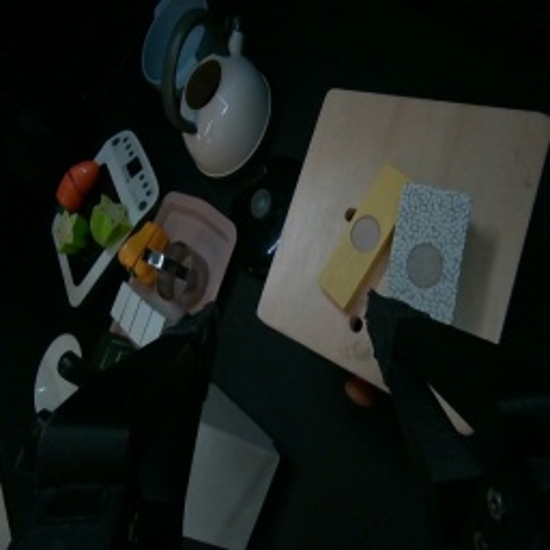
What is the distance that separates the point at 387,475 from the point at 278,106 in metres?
0.34

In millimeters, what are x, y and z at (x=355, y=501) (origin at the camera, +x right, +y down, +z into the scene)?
(67, 146, 286)

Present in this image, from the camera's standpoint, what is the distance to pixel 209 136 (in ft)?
1.30

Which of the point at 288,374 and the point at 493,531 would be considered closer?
the point at 493,531

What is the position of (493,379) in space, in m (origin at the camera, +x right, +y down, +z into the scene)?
(0.051, 0.019, 0.080)

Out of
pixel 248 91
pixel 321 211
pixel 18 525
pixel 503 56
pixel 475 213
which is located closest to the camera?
pixel 475 213

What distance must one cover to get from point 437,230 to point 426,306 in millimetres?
31

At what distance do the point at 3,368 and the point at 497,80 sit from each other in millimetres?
780

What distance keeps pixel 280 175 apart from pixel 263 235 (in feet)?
0.19

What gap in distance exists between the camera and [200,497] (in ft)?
0.88

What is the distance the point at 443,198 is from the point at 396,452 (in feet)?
0.57

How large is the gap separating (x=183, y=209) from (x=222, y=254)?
8.8cm

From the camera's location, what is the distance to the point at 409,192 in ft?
0.61

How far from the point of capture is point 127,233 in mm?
450

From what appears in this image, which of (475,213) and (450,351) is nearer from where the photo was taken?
(450,351)

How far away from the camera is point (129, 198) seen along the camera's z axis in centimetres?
46.7

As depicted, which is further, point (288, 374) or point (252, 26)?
point (252, 26)

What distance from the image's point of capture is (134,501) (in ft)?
0.24

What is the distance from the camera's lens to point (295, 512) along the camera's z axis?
307 millimetres

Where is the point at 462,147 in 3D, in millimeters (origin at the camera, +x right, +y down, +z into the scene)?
(117, -60, 211)

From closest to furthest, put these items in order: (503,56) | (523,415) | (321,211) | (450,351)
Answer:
1. (523,415)
2. (450,351)
3. (321,211)
4. (503,56)

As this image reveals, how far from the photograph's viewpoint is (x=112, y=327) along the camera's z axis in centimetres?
44.6

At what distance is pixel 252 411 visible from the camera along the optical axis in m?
0.35
